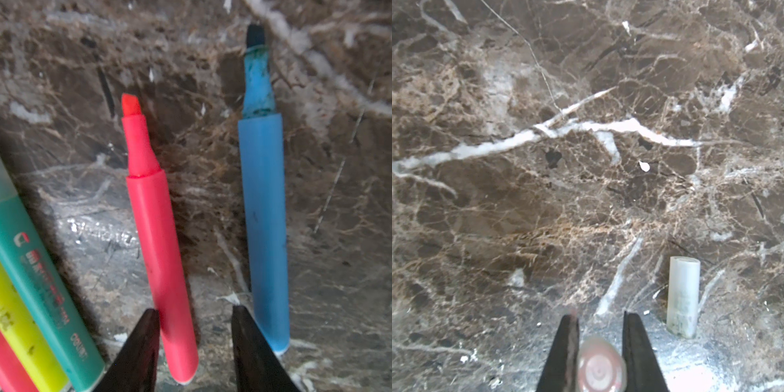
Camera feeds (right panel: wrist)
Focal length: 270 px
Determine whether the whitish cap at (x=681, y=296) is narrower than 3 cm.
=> Yes.
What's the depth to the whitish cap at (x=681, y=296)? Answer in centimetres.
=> It's about 14.1 cm away.
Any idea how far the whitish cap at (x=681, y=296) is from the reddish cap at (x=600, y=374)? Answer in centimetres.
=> Around 8.6 cm, point to point.
